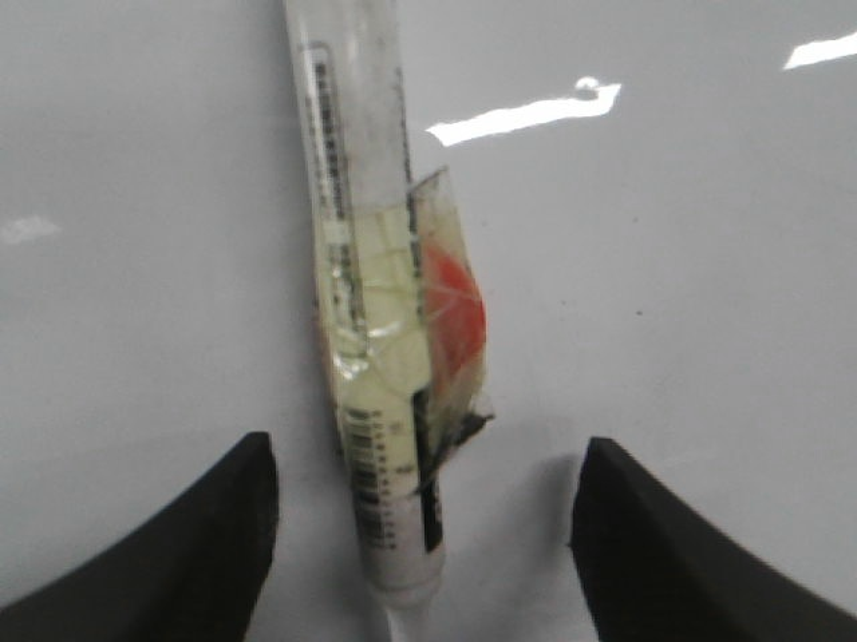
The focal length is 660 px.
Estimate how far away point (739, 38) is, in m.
0.118
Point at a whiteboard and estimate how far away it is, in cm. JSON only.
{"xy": [696, 268], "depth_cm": 12.6}
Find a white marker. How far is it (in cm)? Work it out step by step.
Position in the image: (368, 308)
Edges: (320, 323), (421, 312)
Span in pixels = √((421 - 320)² + (323 - 312)²) = 102 px
True span ≈ 1.5 cm
Depth = focal length · true span / span in pixels = 660 · 1.5 / 102 = 9.7 cm
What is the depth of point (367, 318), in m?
0.097
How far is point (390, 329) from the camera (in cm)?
9.8
